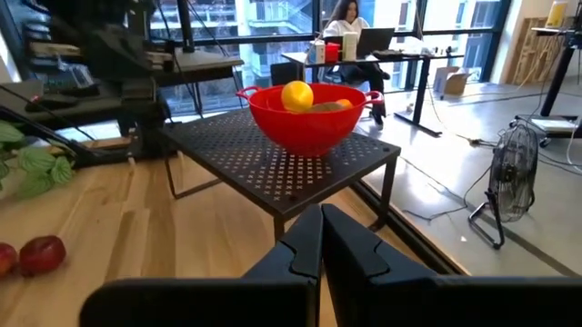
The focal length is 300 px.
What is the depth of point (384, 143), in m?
0.43
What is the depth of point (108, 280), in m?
0.38
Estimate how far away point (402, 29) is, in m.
3.88
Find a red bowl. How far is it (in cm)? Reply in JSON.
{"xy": [307, 133], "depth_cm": 33.4}
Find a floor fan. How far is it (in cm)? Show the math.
Location: (514, 163)
Endpoints: (489, 242), (530, 129)
Size in pixels = √((530 − 489)² + (242 − 129)²) = 120 px
Actual size ≈ 66.3 cm
Depth = focal length × actual size / size in pixels = 300 × 66.3 / 120 = 165.8 cm
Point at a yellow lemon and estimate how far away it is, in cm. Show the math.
Location: (297, 92)
Endpoints: (281, 97), (313, 97)
Size in pixels = 313 − 281 = 32 px
Actual size ≈ 4.1 cm
Depth = focal length × actual size / size in pixels = 300 × 4.1 / 32 = 38.4 cm
